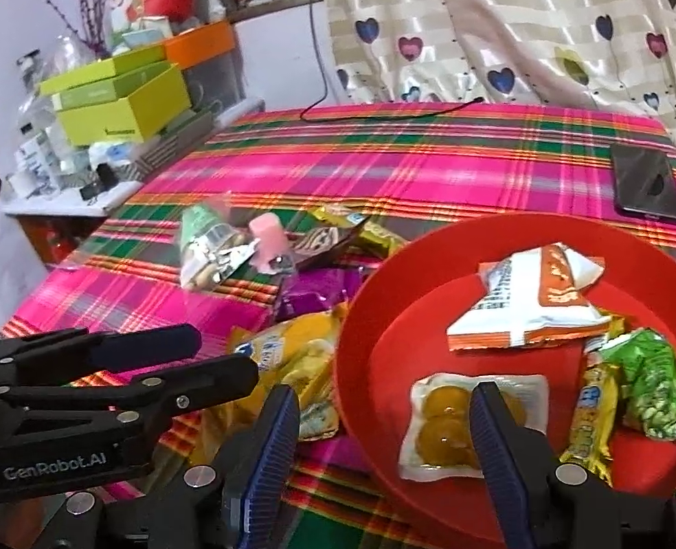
Checking: how far is the spot at pixel <489, 235> from my camera right now (centimeters)? Digits only.
=> 27.4
Please tell me the depth of the spot at pixel <231, 88> as seen from the camera. Answer in centimeters. Digits only.
=> 92.0
Is the camera closer to the spot at pixel <669, 196> than to the spot at pixel <121, 340>? True or false?
=> False
How far apart, point to point, are the spot at pixel <48, 488> and the spot at pixel <489, 235> (centimeters)? Digits only.
=> 27.8
Is the spot at pixel <48, 488> nearer the camera than the spot at pixel <345, 135>, or is it the reverse?
=> spot at pixel <48, 488>
